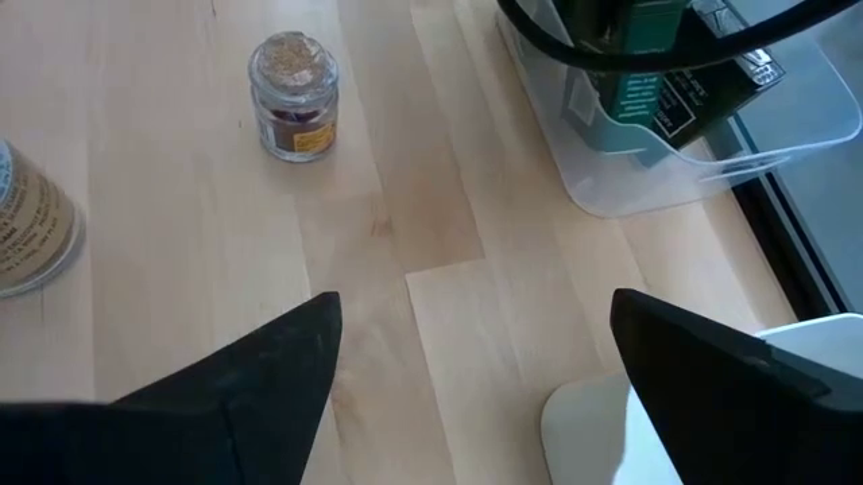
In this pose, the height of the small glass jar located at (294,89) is 6.0 cm.
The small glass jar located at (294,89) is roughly 3.8 cm across.
